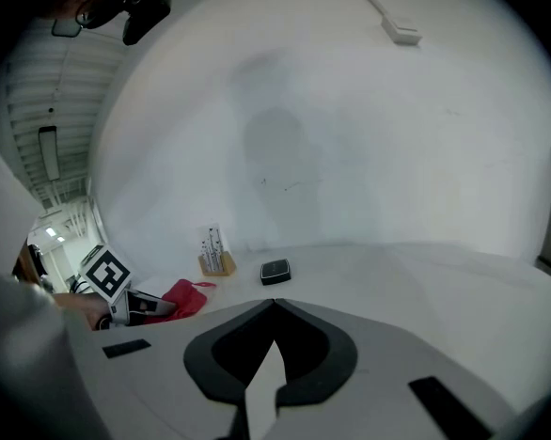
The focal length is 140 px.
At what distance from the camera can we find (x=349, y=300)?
0.643ft

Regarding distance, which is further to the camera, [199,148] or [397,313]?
[199,148]

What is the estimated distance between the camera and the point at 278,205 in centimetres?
39.3

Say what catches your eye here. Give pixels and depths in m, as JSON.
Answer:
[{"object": "cloth", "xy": [184, 296], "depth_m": 0.253}]

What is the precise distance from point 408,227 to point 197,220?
678mm

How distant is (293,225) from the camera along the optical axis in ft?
1.292

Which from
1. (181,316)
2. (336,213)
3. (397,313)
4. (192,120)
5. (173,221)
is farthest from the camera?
(173,221)

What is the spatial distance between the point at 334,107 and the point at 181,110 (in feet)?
1.710

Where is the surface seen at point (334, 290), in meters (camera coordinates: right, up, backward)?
(0.105, -0.125, -0.226)

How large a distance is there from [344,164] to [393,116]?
17.1 cm

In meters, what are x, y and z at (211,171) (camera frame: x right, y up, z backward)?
(-0.210, 0.159, -0.433)

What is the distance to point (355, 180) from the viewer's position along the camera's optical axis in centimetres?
30.6

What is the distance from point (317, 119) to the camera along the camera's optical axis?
0.964 ft

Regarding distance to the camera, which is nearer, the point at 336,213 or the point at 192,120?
the point at 336,213

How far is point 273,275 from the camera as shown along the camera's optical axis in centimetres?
28.3

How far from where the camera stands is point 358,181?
1.002ft

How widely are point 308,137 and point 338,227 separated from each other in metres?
0.239

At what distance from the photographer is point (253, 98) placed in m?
0.321
